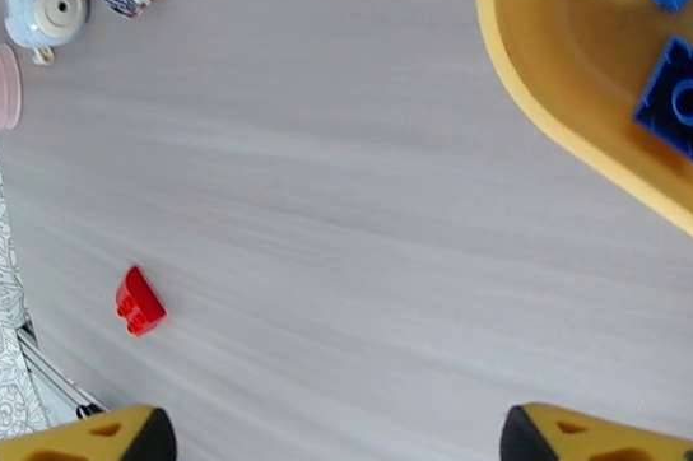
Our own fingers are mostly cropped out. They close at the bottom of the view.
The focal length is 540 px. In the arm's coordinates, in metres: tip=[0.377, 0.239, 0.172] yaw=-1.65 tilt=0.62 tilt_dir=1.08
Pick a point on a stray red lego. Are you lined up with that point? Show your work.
Stray red lego: at (139, 306)
Where the gripper would land if lowered vertically: (555, 210)
Gap right in the image: about -0.286 m
Gap up in the image: about -0.123 m
Image right, in the arm's axes = (cos(yaw), sin(yaw)) = (cos(-1.65), sin(-1.65)) = (-0.079, -0.997)
Image up, in the arm's axes = (-sin(yaw), cos(yaw)) = (0.997, -0.079)
Move = gap right * image right + gap up * image up = -0.286 * (-0.079, -0.997) + (-0.123) * (0.997, -0.079) = (-0.100, 0.295) m
Target = tip + move = (0.377, 0.239) + (-0.100, 0.295) = (0.277, 0.534) m
Length of the move = sqrt((-0.100)^2 + 0.295^2) = 0.311 m
Lined up (within 0.02 m)? 0.311 >= 0.02, so no
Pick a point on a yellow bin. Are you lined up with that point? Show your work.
Yellow bin: at (575, 32)
Where the gripper would land if lowered vertically: (555, 210)
Gap right in the image: about 0.005 m
Gap up in the image: about 0.076 m
Image right, in the arm's axes = (cos(yaw), sin(yaw)) = (cos(-1.65), sin(-1.65)) = (-0.079, -0.997)
Image up, in the arm's axes = (-sin(yaw), cos(yaw)) = (0.997, -0.079)
Move = gap right * image right + gap up * image up = 0.005 * (-0.079, -0.997) + 0.076 * (0.997, -0.079) = (0.075, -0.011) m
Target = tip + move = (0.377, 0.239) + (0.075, -0.011) = (0.452, 0.228) m
Length of the move = sqrt(0.075^2 + (-0.011)^2) = 0.076 m
Lined up (within 0.02 m)? 0.076 >= 0.02, so no
